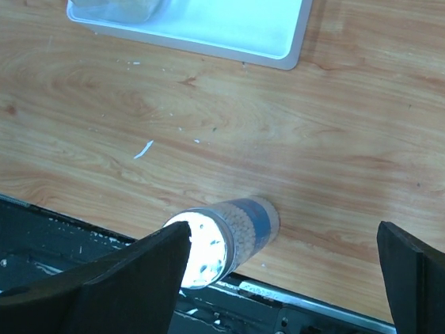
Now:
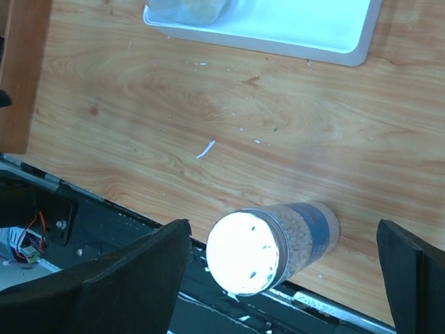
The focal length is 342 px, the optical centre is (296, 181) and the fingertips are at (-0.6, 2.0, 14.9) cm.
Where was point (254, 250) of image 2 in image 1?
[203, 246]
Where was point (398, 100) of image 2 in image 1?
[327, 101]
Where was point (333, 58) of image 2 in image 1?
[268, 62]
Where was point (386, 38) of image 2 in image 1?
[314, 44]
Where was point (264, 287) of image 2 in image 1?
[214, 279]
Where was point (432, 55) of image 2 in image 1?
[355, 62]
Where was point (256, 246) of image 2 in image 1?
[206, 242]
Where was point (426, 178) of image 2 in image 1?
[353, 171]
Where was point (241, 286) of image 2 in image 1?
[192, 280]
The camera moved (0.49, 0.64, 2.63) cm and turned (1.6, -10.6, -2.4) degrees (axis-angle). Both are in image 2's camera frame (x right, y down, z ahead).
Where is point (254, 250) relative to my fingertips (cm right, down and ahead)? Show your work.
In image 1: (203, 246)
Lens distortion: small
With the camera's turn undone = (203, 246) rotated by (-1.6, 10.6, 2.4) degrees = (265, 251)
Shift in x = 265 − 254 = 11 px
Pixels from centre = 265 − 296 = -31 px
Depth = (focal length × move right − pixels from centre × move ahead) / shift = (342 × 0.49 − (-31) × 2.63) / 11 = (167.58 − (-81.53)) / 11 = 249.11 / 11 = 22.6 cm
Right of the camera = (x − centre x) × depth / focal length = (254 − 296) × 22.6 / 342 = -2.8 cm
Down from the camera = (y − centre y) × depth / focal length = (250 − 181) × 22.6 / 342 = 4.6 cm
Offset = (right, down, depth) − fingertips = (-2.8, 4.6, 22.6) − (-0.6, 2.0, 14.9) = (-2.2, 2.6, 7.7) cm
Between the fingers? no
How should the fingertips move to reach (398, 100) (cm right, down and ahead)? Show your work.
In image 1: (327, 101)
Lens distortion: small, but the point shifts too little to triangulate reliably
Depth by eye ≈ 33.1 cm
Right of the camera ≈ 10.0 cm
Down from the camera ≈ -8.0 cm
Offset = (right, down, depth) − fingertips = (10.0, -8.0, 33.1) − (-0.6, 2.0, 14.9) = (10.6, -10.0, 18.2) cm
Between the fingers? no
